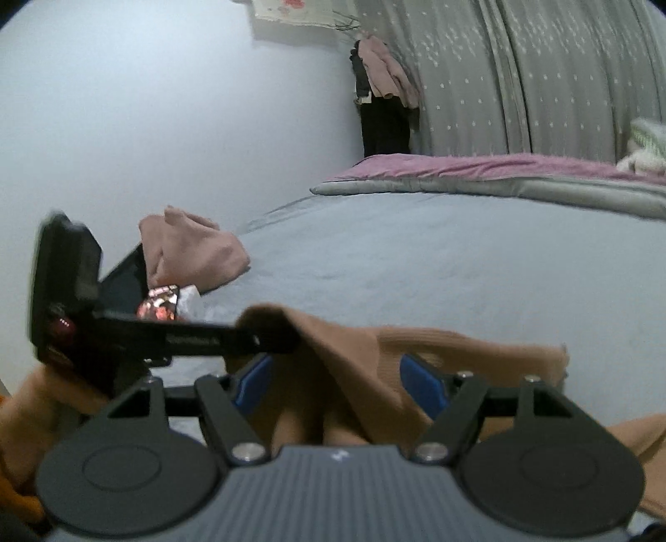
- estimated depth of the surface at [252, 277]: 69 cm
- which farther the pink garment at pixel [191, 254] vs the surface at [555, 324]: the pink garment at pixel [191, 254]
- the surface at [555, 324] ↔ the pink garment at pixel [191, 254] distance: 71 cm
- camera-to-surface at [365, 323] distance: 45 cm
